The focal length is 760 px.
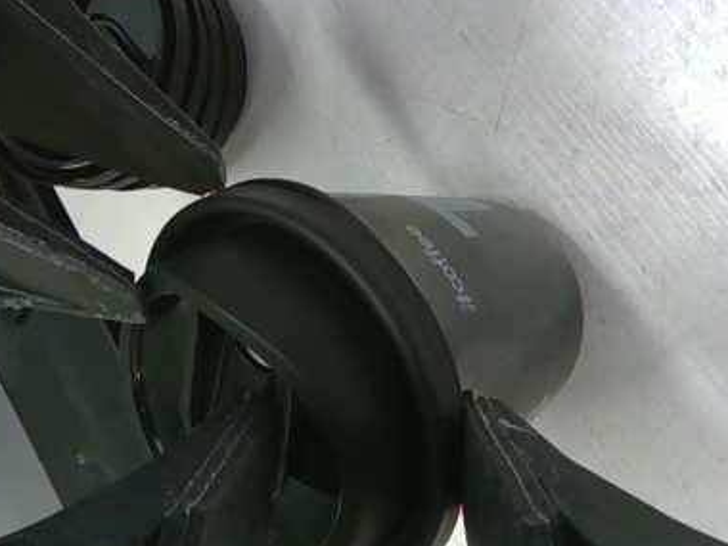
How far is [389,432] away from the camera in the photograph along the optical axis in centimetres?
13.0

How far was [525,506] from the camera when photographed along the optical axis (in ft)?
0.298

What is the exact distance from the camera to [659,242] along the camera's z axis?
0.643ft

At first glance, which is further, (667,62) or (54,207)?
(54,207)

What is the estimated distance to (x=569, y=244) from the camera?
21.2 centimetres

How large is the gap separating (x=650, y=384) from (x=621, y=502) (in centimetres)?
12.6

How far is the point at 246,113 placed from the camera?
0.285 m

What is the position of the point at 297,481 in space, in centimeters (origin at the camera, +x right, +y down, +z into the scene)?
(-1.3, 4.2, 15.0)

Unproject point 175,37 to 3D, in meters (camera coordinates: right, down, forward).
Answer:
(-0.059, -0.074, 0.238)

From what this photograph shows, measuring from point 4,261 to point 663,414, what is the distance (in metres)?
0.167

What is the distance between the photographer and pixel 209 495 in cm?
9.5

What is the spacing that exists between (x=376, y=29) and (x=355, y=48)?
0.011 meters

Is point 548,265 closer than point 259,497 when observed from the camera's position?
No

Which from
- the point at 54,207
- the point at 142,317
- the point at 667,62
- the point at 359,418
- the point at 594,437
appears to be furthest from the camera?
the point at 54,207

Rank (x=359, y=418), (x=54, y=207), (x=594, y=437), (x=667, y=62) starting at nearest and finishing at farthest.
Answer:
(x=359, y=418)
(x=667, y=62)
(x=594, y=437)
(x=54, y=207)

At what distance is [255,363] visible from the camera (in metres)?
0.150

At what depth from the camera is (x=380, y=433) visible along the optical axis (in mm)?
129

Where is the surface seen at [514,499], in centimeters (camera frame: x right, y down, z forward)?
(1.9, 2.9, 9.6)

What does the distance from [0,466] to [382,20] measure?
419 millimetres

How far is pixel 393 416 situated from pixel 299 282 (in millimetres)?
29

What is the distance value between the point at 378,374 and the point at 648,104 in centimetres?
11.0

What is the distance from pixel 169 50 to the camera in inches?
9.41

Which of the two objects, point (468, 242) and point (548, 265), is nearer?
point (468, 242)
